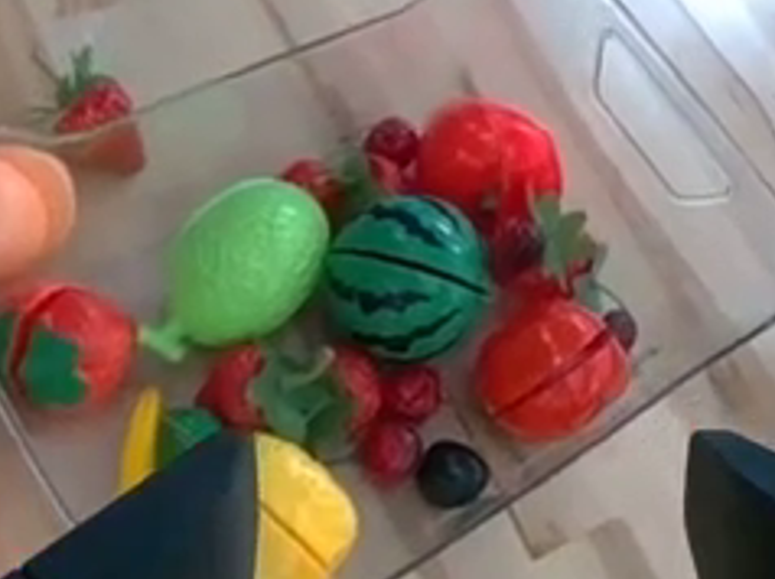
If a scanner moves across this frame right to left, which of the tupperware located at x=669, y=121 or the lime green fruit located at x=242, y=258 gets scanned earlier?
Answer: The tupperware.
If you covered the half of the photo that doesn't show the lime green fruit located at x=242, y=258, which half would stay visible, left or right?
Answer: Left.
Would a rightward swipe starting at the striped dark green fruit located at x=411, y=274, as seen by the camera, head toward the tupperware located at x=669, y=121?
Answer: Yes.
